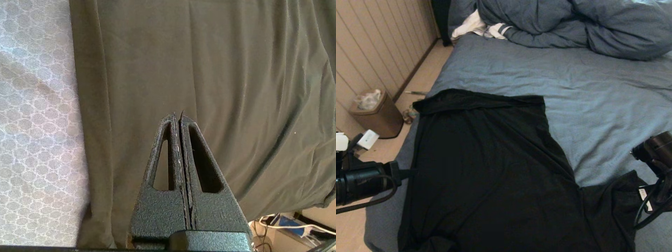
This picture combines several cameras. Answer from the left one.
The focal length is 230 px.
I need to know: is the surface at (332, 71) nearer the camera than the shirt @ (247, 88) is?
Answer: no
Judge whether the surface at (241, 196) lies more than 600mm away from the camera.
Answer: no
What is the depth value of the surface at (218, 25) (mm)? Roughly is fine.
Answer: 196
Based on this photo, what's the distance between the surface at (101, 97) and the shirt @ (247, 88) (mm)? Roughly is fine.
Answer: 146
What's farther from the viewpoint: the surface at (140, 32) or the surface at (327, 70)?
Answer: surface at (327, 70)
